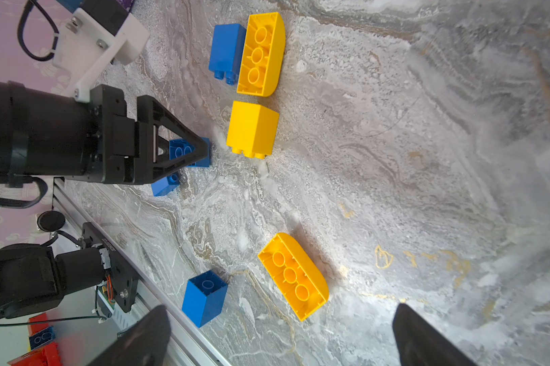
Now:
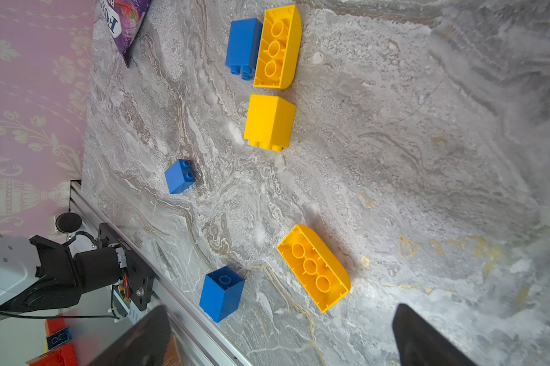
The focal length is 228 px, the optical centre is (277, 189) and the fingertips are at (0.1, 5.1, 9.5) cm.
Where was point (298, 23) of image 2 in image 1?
[281, 31]
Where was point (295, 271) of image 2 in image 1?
[275, 279]
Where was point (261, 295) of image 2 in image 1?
[243, 300]
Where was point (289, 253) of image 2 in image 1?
[270, 261]
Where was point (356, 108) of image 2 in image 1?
[337, 119]
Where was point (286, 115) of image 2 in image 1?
[268, 124]
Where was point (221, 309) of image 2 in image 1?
[203, 314]
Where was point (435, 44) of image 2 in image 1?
[414, 60]
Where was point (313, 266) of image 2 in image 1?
[293, 275]
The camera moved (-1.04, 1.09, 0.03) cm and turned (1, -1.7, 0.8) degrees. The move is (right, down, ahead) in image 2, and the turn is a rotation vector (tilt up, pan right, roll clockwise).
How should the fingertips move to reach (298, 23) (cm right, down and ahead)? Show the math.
Match in image 1: (281, 31)
Lens distortion: small, but non-square pixels can throw off triangulation
Depth by eye: about 20.2 cm
Right of the camera: about 1.9 cm
Down from the camera: about -13.7 cm
From the fingertips = (right, down, depth) - fingertips = (1.9, -13.7, 20.2) - (0.1, 5.1, 9.5) = (1.8, -18.8, 10.7) cm
Would closing now pinch that exact spot? no
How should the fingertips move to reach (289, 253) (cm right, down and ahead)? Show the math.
Match in image 1: (270, 261)
Lens distortion: small
With the camera's turn undone = (270, 261) rotated by (-1, 1.7, -0.8) degrees = (278, 265)
Disparity in y = 265 - 253 = 12 px
Pixels from centre = 265 - 189 = 76 px
Depth = (focal length * move down - pixels from centre * move ahead) / disparity = (228 * 1.09 - 76 * 0.03) / 12 = (248.52 - 2.28) / 12 = 246.24 / 12 = 20.5 cm
Right of the camera: about 1.1 cm
Down from the camera: about 5.4 cm
From the fingertips = (right, down, depth) - fingertips = (1.1, 5.4, 20.5) - (0.1, 5.1, 9.5) = (1.0, 0.3, 11.0) cm
Would closing now pinch that exact spot? no
